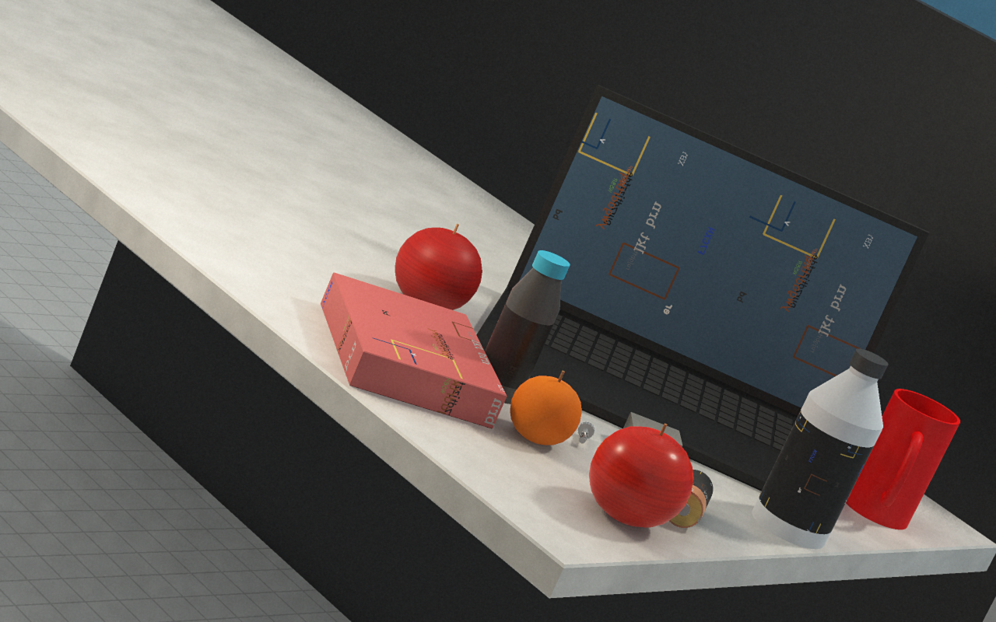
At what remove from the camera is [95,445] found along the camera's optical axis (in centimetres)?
328.4

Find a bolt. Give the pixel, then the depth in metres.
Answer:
[585, 431], 2.068 metres

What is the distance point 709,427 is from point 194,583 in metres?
1.02

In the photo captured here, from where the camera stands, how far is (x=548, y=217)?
2.37 metres

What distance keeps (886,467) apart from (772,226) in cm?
29.8

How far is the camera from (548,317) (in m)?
2.06

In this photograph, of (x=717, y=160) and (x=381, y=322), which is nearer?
(x=381, y=322)

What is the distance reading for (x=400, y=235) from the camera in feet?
7.97

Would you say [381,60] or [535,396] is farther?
[381,60]

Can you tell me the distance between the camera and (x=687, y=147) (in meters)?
2.36

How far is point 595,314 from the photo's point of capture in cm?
237.2

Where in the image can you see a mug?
(903, 459)

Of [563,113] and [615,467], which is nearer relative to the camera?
[615,467]

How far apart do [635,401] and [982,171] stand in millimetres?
548

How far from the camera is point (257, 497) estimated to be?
322.8 cm

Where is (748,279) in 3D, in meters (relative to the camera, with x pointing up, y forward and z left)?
(0.031, 2.360, -0.248)

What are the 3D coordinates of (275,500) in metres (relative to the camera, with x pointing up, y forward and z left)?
(-0.254, 3.205, 0.299)

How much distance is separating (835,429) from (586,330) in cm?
38.5

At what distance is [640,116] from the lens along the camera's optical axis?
7.734ft
